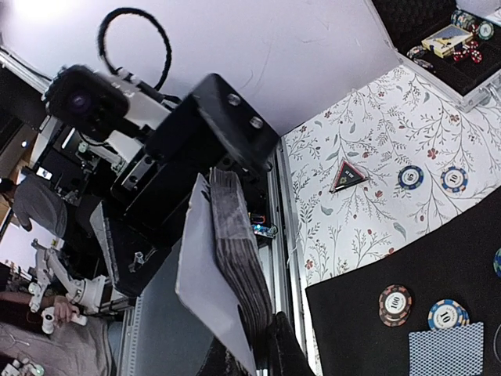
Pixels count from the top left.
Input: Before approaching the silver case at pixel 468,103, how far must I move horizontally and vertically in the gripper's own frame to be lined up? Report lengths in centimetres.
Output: 32.6 centimetres right; 7.4 centimetres up
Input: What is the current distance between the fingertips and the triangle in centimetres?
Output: 36.5 centimetres
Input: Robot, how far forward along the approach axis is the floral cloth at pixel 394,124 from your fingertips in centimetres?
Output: 34.4 centimetres
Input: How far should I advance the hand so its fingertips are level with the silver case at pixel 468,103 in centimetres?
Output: 25.7 centimetres
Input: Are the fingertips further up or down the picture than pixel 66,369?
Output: up
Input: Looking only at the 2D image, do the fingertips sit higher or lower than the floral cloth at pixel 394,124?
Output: lower
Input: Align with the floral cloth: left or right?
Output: right
